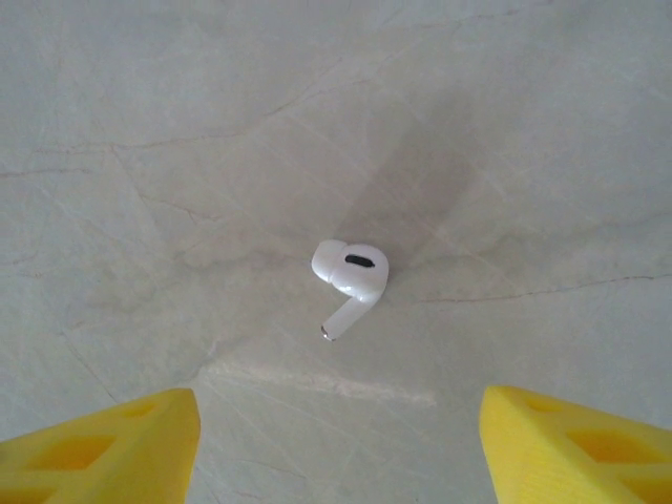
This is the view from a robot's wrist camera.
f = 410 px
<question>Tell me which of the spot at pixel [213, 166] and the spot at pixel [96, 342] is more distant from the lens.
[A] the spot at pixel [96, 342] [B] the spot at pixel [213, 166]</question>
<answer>A</answer>
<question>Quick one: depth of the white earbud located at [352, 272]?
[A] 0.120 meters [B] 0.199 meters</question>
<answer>A</answer>
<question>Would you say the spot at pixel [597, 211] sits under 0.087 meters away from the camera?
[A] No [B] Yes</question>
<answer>A</answer>
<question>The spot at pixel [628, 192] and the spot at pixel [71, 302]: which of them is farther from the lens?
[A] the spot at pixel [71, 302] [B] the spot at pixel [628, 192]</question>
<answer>A</answer>
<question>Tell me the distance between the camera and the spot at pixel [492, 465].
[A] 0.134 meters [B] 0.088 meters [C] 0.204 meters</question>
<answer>B</answer>
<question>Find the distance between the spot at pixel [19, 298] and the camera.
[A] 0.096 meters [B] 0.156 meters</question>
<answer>B</answer>
